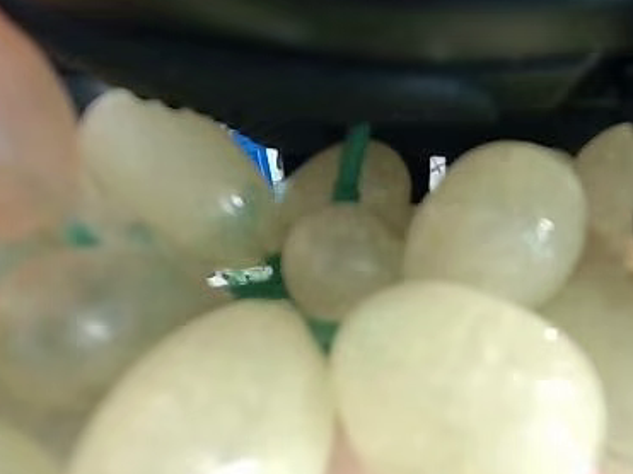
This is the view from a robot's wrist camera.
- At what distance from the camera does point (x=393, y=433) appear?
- Measured from the camera, point (x=393, y=433) is 0.064 m away.
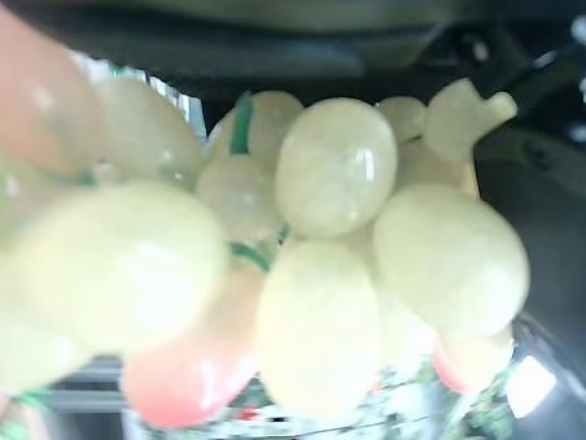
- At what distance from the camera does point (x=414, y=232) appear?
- Measured from the camera, point (x=414, y=232) is 0.072 m away.
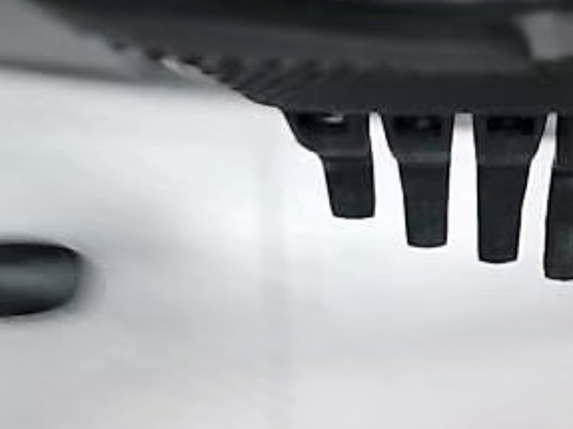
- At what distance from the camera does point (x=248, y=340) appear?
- Measured from the camera, point (x=248, y=340) is 0.570 m away.
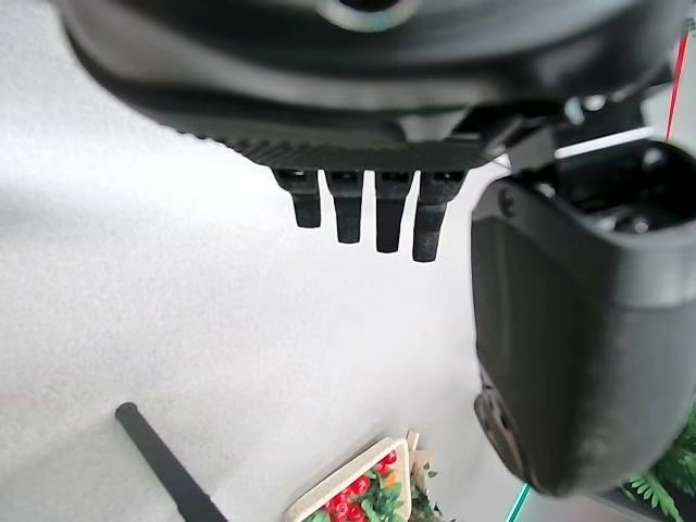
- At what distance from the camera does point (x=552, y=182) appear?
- Measured from the camera, point (x=552, y=182) is 0.067 m away.
